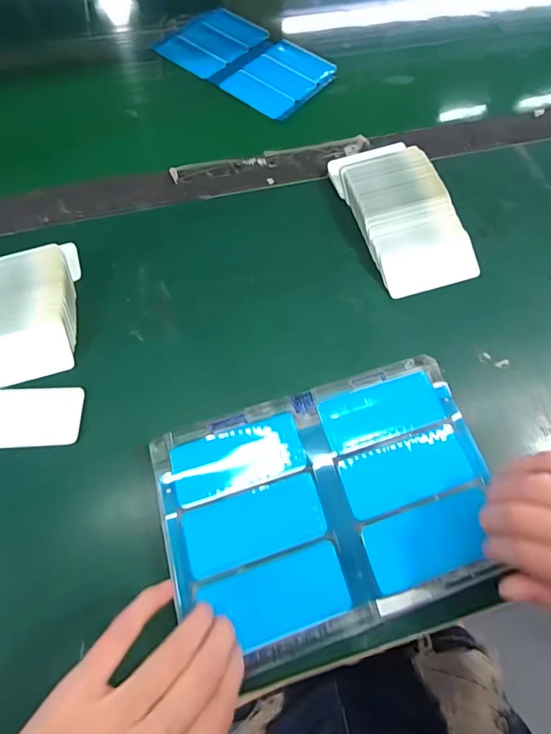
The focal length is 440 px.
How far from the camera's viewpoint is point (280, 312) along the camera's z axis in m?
0.35

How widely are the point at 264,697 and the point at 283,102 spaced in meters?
0.58

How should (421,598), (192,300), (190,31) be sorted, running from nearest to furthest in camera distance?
1. (421,598)
2. (192,300)
3. (190,31)

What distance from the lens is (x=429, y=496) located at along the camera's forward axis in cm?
29.1

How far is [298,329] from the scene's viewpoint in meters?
0.35

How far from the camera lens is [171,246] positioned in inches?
14.32

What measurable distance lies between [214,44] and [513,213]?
1.285 ft

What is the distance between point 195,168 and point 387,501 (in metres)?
0.33

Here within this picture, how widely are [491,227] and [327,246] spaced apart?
0.16 m

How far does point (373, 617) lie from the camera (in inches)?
10.80

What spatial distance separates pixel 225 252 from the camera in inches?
14.45

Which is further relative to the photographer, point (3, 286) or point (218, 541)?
point (3, 286)

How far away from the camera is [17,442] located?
1.004 ft

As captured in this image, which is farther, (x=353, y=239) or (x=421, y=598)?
(x=353, y=239)

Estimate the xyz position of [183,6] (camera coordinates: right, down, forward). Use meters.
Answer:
(-0.459, -1.800, 1.915)

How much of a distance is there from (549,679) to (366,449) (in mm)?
1064

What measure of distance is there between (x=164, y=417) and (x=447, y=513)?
19.7cm

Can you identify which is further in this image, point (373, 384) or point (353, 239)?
point (353, 239)

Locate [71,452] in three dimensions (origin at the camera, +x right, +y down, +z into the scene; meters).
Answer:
(-0.136, 0.053, 0.309)

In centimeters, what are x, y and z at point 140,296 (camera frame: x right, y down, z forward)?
(-10.8, -5.9, 34.8)

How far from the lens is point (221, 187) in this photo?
38.8 centimetres

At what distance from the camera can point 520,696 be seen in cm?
105.5

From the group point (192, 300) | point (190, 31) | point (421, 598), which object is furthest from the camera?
point (190, 31)
